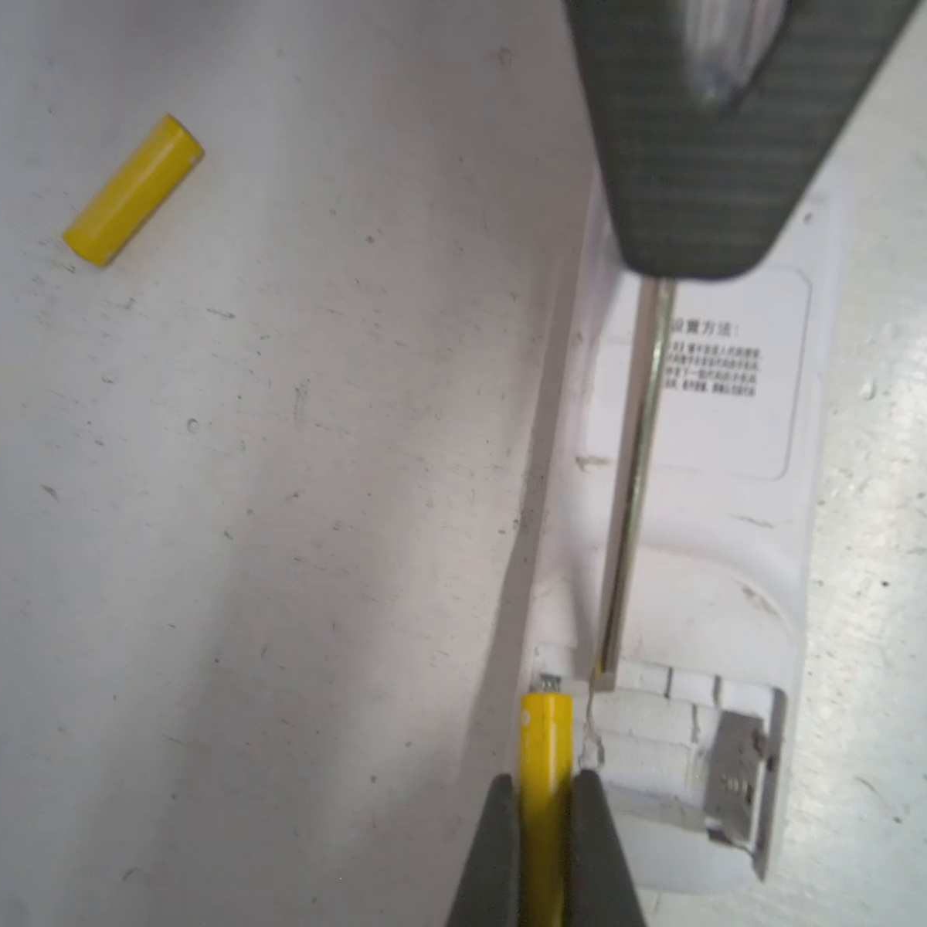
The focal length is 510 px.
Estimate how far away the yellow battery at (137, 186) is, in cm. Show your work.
Actual size ≈ 4.3 cm
Opposite edges: (78, 254), (187, 131)
Size in pixels = sqrt((187 - 78)^2 + (254 - 131)^2) = 164 px
Distance from the camera = focal length * actual size / size in pixels = 510 * 4.3 / 164 = 13.4 cm
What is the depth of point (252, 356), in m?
0.140
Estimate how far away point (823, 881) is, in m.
0.111
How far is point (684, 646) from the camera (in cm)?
10.0
